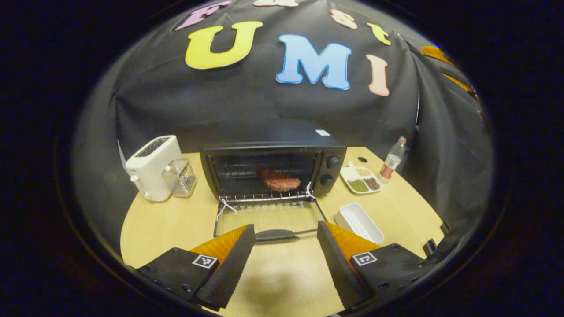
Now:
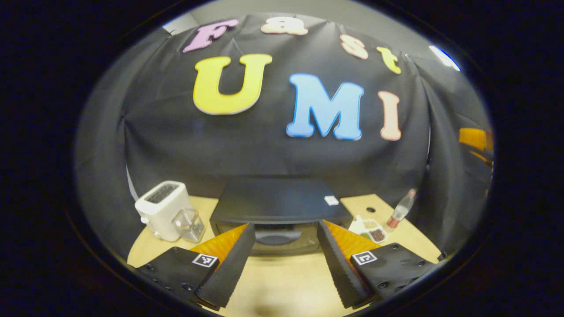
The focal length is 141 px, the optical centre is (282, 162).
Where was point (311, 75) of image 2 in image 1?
[300, 36]
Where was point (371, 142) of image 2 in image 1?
[360, 95]
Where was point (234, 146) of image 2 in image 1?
[224, 97]
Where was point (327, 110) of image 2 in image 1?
[315, 63]
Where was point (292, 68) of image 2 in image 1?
[282, 30]
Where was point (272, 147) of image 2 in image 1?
[263, 95]
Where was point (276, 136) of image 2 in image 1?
[266, 83]
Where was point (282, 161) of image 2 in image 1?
[272, 109]
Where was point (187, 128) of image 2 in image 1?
[177, 87]
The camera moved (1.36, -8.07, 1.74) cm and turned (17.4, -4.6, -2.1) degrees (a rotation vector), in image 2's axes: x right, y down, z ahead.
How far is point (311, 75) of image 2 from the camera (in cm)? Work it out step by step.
Same point in image 1: (300, 36)
Lens distortion: too large to triangulate
Depth by eye: about 51.5 cm
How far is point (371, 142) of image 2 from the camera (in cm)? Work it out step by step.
Same point in image 1: (360, 95)
Lens distortion: too large to triangulate
Depth by eye: about 64.2 cm
